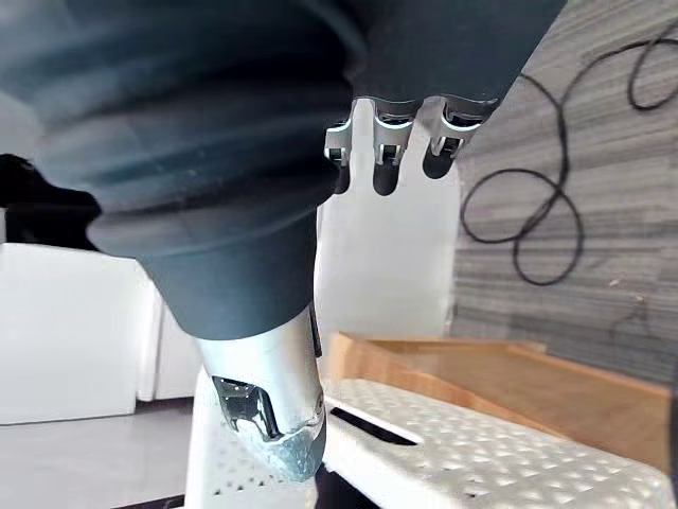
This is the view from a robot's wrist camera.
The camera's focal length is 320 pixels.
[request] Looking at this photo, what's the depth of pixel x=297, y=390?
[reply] roughly 3.0 in
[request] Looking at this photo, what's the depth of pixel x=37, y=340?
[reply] roughly 14.3 in
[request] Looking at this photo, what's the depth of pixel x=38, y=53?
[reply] roughly 1.5 in
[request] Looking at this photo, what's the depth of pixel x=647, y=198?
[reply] roughly 19.6 in
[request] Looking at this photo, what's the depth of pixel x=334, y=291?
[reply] roughly 21.4 in
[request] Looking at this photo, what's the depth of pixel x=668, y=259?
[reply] roughly 18.3 in
